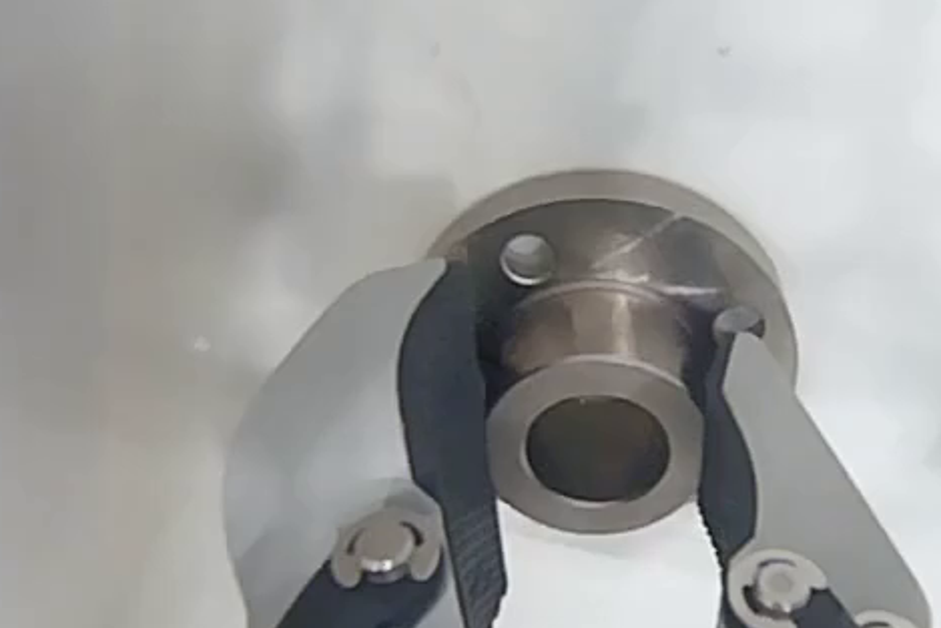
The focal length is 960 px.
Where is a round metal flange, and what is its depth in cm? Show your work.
Location: (604, 281)
Endpoints: (585, 173), (670, 513)
Size in the image = √((670 - 585)² + (513 - 173)²) = 350 px
True size ≈ 5.0 cm
Depth = focal length · true size / size in the image = 960 · 5.0 / 350 = 13.7 cm
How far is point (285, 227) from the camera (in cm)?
13.7
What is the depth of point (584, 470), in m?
0.14
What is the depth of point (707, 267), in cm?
13.2
